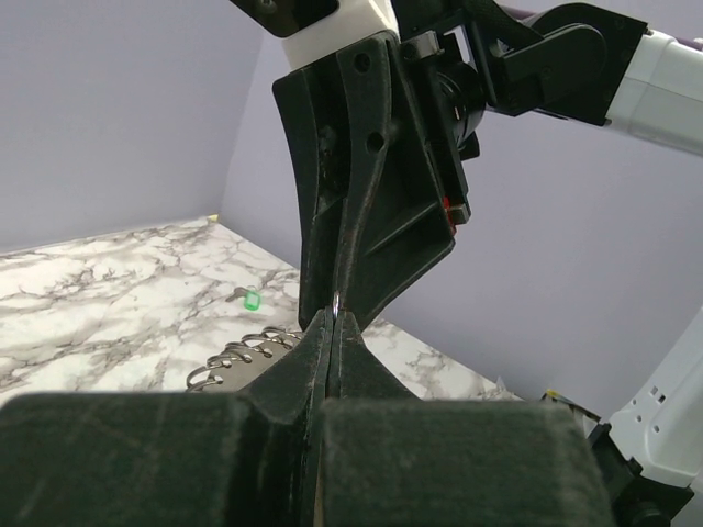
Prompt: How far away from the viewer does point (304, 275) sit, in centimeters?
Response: The camera is 18.0 centimeters from point (304, 275).

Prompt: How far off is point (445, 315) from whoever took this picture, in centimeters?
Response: About 78.4 centimeters from the camera.

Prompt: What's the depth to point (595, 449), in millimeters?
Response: Roughly 430 millimeters from the viewpoint.

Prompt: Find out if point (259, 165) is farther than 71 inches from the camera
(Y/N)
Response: N.

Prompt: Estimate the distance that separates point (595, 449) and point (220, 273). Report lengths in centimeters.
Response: approx 57.4 centimeters

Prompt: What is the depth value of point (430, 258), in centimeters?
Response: The camera is 20.2 centimeters from point (430, 258).

